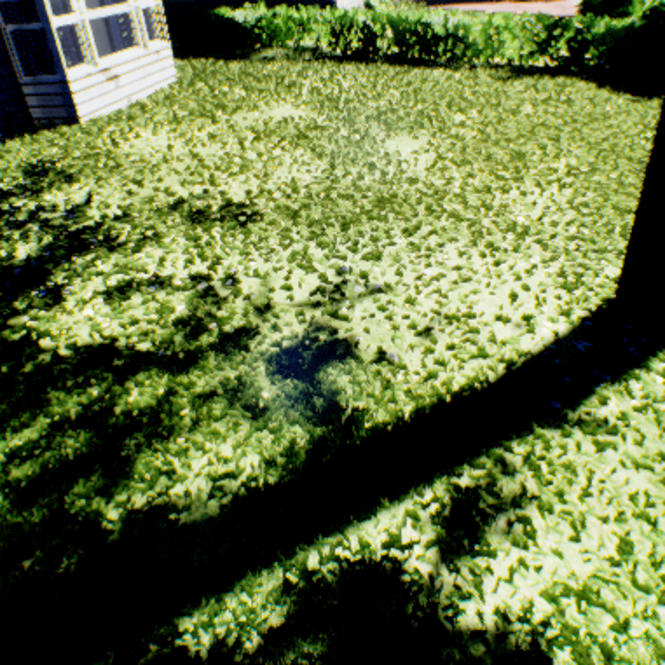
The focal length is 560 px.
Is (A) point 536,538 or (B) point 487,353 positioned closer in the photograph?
(A) point 536,538

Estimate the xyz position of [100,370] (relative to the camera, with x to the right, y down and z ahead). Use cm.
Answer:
(-208, 31, 514)

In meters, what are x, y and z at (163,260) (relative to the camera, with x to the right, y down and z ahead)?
(-2.07, -0.91, 6.81)

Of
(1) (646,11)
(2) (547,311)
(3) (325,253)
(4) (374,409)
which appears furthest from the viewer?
(1) (646,11)

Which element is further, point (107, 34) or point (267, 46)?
point (267, 46)

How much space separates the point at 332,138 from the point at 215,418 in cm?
713

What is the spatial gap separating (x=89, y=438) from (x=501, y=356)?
12.2 feet

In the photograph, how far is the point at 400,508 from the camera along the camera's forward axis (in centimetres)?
420

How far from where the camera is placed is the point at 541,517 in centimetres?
422

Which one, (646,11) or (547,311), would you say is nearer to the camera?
(547,311)

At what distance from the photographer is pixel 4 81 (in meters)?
10.3

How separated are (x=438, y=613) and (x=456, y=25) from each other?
17.0 m

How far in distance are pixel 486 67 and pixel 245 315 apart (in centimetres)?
1419

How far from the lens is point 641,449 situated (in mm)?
4804

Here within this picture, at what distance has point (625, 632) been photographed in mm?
3664

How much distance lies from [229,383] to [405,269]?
2801 millimetres

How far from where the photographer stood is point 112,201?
8.29 meters

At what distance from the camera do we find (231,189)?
8420 millimetres

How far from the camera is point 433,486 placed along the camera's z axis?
171 inches

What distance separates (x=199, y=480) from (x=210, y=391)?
86 centimetres

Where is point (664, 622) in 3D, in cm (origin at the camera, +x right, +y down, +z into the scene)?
(201, 171, 369)

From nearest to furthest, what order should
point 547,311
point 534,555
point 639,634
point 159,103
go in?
point 639,634
point 534,555
point 547,311
point 159,103

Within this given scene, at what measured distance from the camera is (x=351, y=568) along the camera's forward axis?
3846mm
